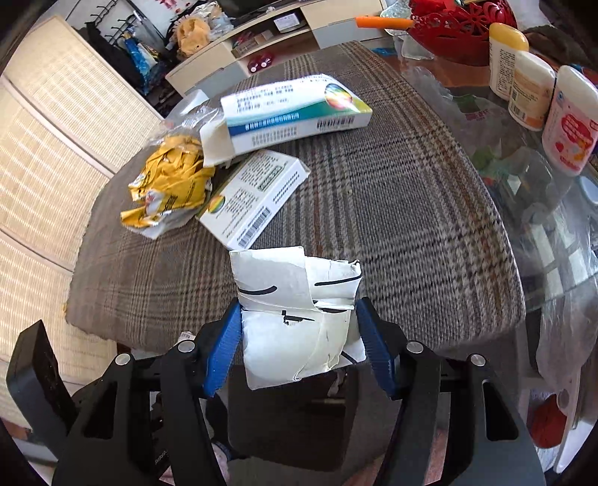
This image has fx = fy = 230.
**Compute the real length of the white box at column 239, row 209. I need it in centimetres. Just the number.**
9.3

